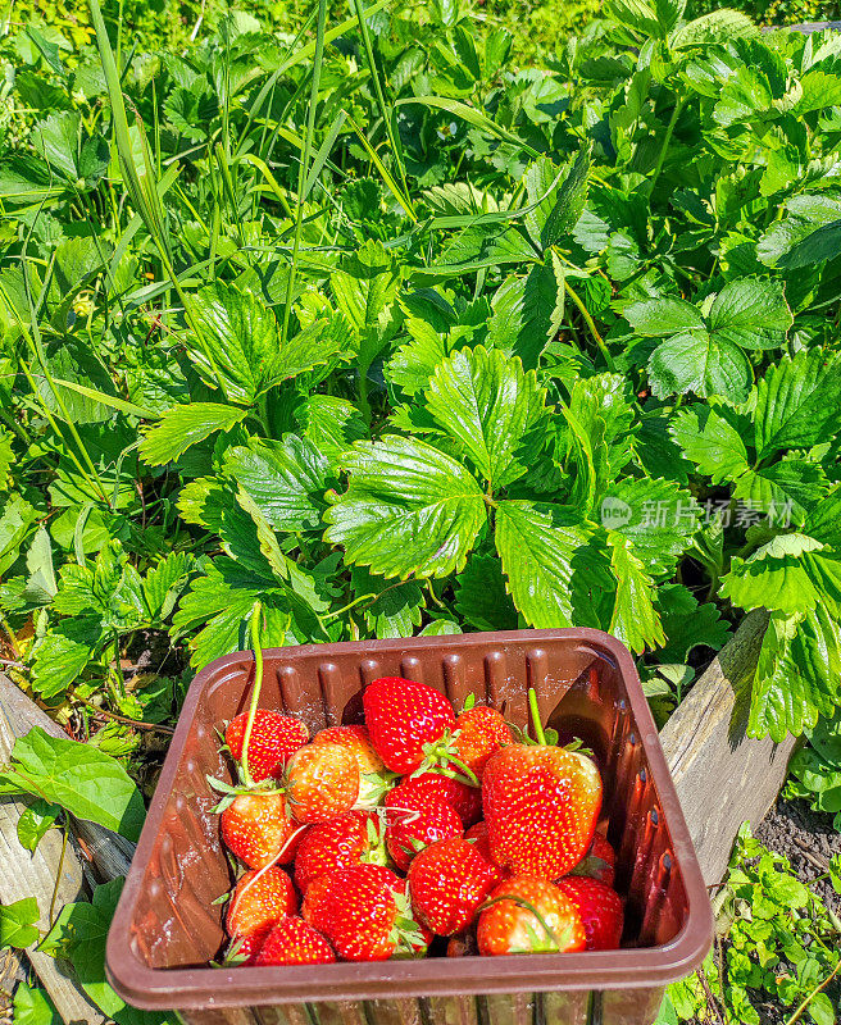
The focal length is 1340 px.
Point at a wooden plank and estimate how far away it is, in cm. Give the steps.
Pixel: (724, 751)
Endpoints: (709, 884), (750, 613)
Size in pixels = √((750 − 709)² + (884 − 613)²) = 274 px
Real size ≈ 9.7 cm
Depth = focal length × real size ÷ size in pixels = 1340 × 9.7 ÷ 274 = 47.4 cm
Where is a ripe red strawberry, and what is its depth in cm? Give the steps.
Pixel: (540, 806)
Endpoints: (532, 691), (542, 878)
Size in pixels = √((542 − 532)² + (878 − 691)²) = 187 px
Real size ≈ 5.1 cm
Depth = focal length × real size ÷ size in pixels = 1340 × 5.1 ÷ 187 = 36.5 cm
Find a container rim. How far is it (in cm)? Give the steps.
Pixel: (413, 971)
Endpoints: (110, 930), (690, 848)
Size in pixels = √((690 − 110)² + (930 − 848)²) = 586 px
Real size ≈ 13.9 cm
Depth = focal length × real size ÷ size in pixels = 1340 × 13.9 ÷ 586 = 31.8 cm
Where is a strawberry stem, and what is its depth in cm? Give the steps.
Pixel: (254, 689)
Endpoints: (246, 786), (259, 600)
Size in pixels = √((259 − 246)² + (786 − 600)²) = 186 px
Real size ≈ 5.5 cm
Depth = focal length × real size ÷ size in pixels = 1340 × 5.5 ÷ 186 = 39.6 cm
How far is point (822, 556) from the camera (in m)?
0.443
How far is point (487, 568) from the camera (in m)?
0.458
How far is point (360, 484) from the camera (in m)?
0.412
